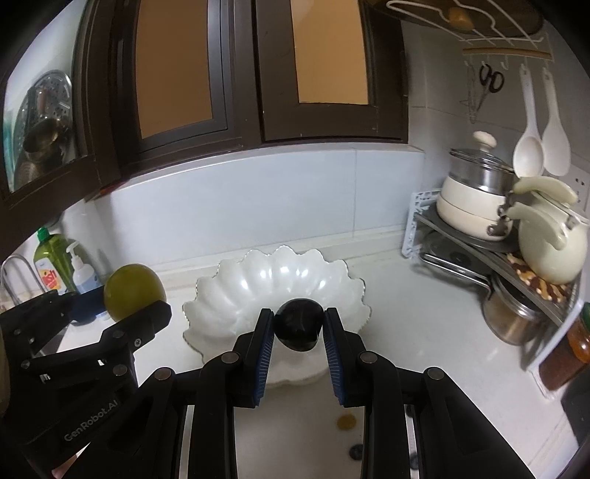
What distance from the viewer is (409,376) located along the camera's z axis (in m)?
0.066

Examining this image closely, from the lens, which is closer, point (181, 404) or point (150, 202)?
point (181, 404)

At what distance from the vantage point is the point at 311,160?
40.2 cm

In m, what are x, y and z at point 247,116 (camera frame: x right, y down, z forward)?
(-0.102, -0.274, 0.388)

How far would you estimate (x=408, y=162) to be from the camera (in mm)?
440

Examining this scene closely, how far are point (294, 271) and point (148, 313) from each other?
33.6 cm

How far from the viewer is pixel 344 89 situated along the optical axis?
0.406m

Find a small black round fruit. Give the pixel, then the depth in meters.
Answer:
(299, 322), 0.112 meters

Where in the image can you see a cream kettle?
(549, 240)

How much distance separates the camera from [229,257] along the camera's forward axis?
0.469 metres

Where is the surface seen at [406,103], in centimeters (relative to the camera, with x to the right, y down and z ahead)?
(26.6, -36.9, 42.3)

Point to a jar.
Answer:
(579, 339)

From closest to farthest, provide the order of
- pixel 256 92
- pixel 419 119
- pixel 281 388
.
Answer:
1. pixel 281 388
2. pixel 256 92
3. pixel 419 119

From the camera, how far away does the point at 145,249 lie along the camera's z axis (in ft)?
1.355

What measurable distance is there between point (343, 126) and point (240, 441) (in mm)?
590

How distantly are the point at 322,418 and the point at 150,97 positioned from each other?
2.357 feet

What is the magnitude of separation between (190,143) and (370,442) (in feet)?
1.898

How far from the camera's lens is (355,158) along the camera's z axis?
1.368 ft

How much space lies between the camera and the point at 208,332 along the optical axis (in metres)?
0.326

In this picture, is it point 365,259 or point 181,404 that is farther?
point 365,259
